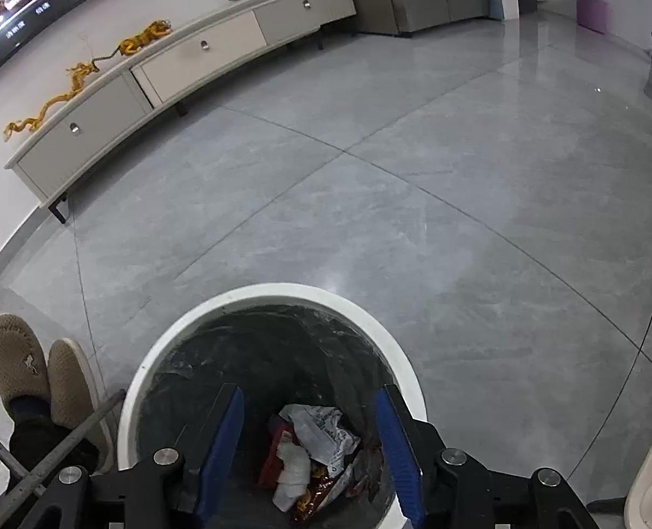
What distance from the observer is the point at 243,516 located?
252mm

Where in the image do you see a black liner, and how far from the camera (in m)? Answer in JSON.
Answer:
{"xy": [280, 344], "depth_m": 0.314}

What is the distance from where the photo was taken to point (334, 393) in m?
0.335

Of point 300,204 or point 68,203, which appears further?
point 68,203

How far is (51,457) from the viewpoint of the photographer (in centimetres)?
25.6

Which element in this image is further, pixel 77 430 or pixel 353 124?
pixel 353 124

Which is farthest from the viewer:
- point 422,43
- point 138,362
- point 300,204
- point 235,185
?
point 422,43

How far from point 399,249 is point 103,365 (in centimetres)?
67.7

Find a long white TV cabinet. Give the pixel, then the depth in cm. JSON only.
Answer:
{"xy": [172, 69], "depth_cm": 112.7}

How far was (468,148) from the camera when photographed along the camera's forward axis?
74.0cm

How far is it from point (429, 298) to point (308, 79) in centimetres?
110.6

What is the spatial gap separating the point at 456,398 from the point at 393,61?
1.307 metres

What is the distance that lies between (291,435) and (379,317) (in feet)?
0.805

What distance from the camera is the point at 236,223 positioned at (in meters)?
0.750

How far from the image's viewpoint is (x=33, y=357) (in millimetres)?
426

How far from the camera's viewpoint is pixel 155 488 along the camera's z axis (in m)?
0.055

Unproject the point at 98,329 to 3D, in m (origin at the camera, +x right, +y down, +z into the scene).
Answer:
(-0.560, 0.145, 0.672)

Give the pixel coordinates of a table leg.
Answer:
(5, 496)

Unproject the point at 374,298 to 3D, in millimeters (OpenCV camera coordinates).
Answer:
(79, 54, 546)

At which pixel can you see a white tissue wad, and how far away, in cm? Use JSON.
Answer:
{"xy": [294, 474], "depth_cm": 30.3}

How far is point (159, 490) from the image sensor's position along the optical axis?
0.178ft
